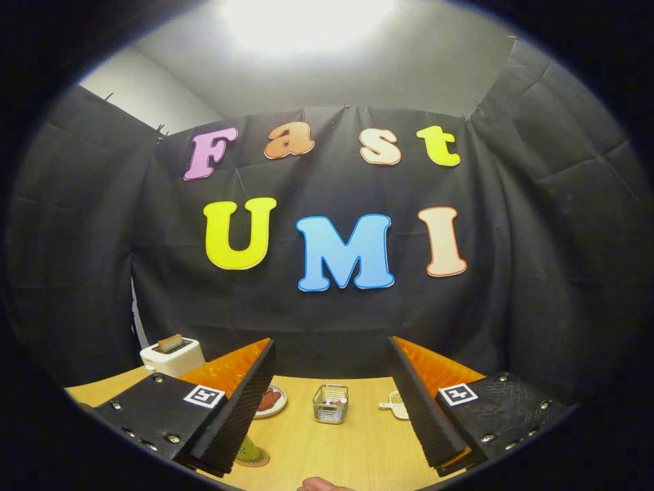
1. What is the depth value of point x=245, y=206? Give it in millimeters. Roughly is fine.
826 millimetres.
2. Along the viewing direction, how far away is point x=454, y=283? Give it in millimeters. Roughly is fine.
695 millimetres.
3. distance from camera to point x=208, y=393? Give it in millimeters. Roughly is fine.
63 millimetres.
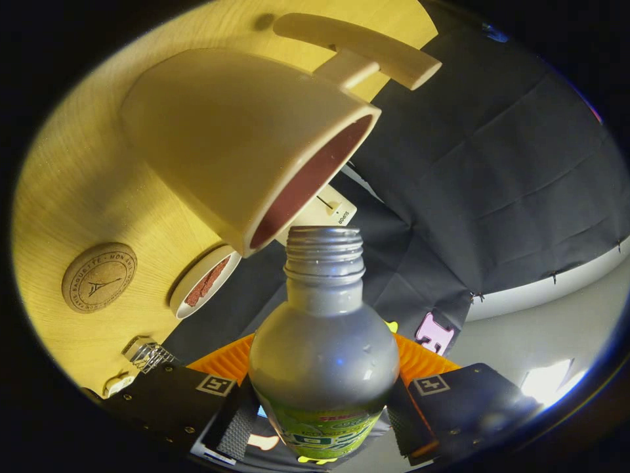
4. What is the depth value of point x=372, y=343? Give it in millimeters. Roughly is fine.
71 millimetres.
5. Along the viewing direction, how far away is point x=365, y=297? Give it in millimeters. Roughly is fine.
817 millimetres.
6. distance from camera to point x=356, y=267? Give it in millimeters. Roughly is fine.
79 millimetres.
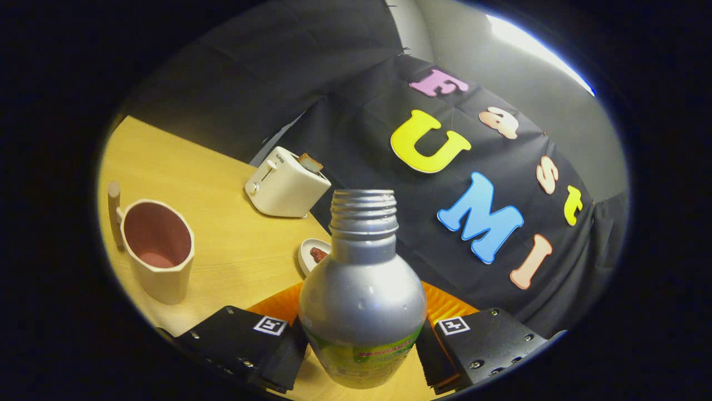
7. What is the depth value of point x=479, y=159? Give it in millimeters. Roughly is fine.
628 millimetres.
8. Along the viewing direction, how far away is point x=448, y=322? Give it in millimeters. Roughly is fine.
64 millimetres.
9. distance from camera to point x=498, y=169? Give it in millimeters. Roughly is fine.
600 millimetres.
